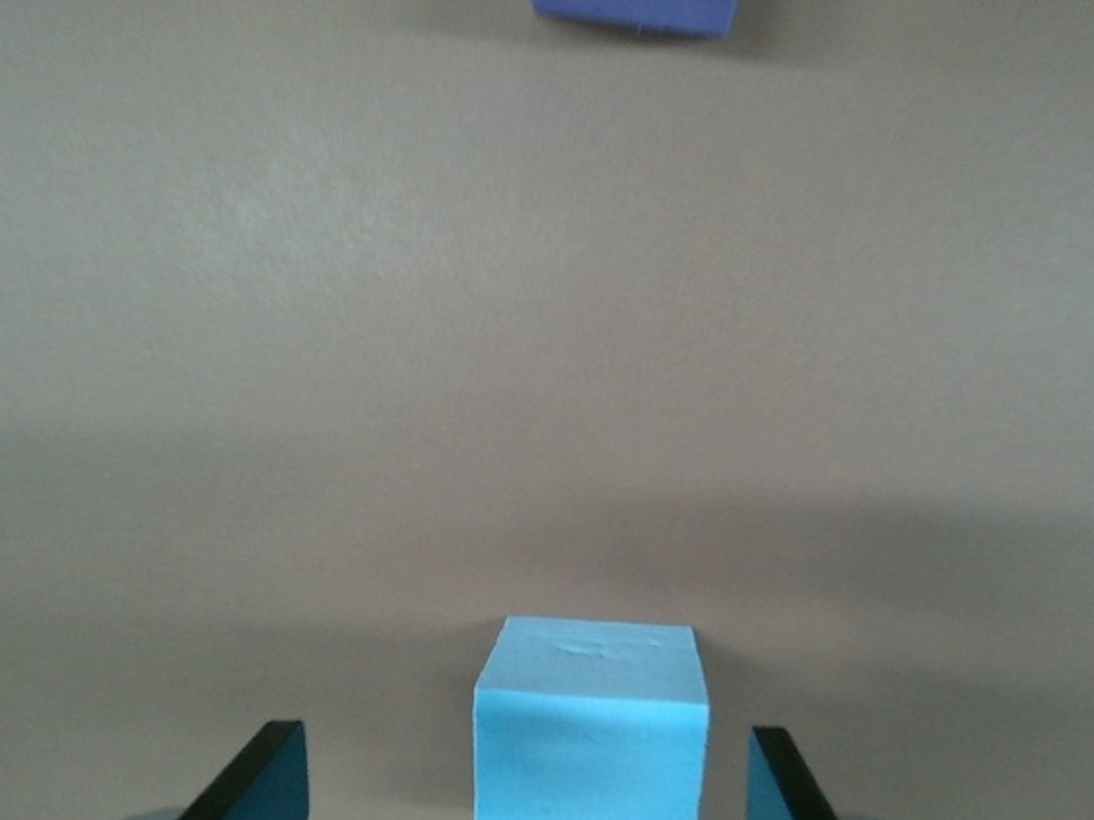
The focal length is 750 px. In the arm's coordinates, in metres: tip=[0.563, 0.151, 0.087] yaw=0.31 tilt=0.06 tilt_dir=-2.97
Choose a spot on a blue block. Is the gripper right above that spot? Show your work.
Blue block: at (589, 760)
Where the gripper would land: (550, 678)
Error right in the picture ~ 0.011 m
Error up in the picture ~ -0.018 m
Picture right, in the arm's axes = (cos(yaw), sin(yaw)) = (cos(0.31), sin(0.31)) = (0.952, 0.305)
Picture up, in the arm's axes = (-sin(yaw), cos(yaw)) = (-0.305, 0.952)
Move = error right * picture right + error up * picture up = 0.011 * (0.952, 0.305) + (-0.018) * (-0.305, 0.952) = (0.016, -0.014) m
Target = tip + move = (0.563, 0.151) + (0.016, -0.014) = (0.579, 0.137) m
Length of the move = sqrt(0.016**2 + (-0.014)**2) = 0.021 m
Lined up (within 0.02 m)? 0.021 >= 0.02, so no
